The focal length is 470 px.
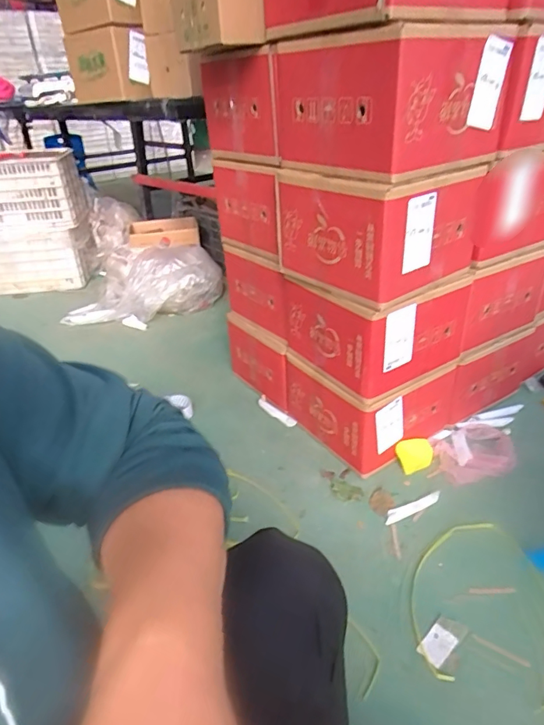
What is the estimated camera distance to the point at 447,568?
878 mm

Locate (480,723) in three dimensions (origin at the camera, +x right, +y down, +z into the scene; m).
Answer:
(0.300, 0.519, 0.669)

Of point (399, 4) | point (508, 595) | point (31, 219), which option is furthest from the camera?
point (31, 219)

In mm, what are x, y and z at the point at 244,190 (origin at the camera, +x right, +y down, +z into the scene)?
(-65, -413, 1117)

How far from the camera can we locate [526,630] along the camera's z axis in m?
0.768

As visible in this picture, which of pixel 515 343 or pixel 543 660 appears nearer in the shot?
pixel 543 660

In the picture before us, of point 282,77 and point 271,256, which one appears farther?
point 271,256

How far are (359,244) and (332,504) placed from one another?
1.813 feet

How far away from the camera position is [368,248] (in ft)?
2.655

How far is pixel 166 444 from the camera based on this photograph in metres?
0.298

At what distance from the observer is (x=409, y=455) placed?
1.083m

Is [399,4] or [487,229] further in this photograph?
[487,229]

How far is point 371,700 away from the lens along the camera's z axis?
0.694m

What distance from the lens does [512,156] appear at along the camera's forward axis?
0.850 m

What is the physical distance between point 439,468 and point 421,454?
51 millimetres

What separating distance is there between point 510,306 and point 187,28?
0.949 metres

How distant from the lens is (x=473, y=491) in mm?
1018

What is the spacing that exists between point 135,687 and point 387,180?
75.4 centimetres

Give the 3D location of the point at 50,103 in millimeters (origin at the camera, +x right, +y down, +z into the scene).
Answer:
(-1054, -1235, 2216)

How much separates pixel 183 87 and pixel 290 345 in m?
0.901

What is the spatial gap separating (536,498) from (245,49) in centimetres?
112.0

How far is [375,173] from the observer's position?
0.770 m

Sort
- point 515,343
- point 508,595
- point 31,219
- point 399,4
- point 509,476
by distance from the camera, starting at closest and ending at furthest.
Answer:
point 399,4
point 508,595
point 509,476
point 515,343
point 31,219
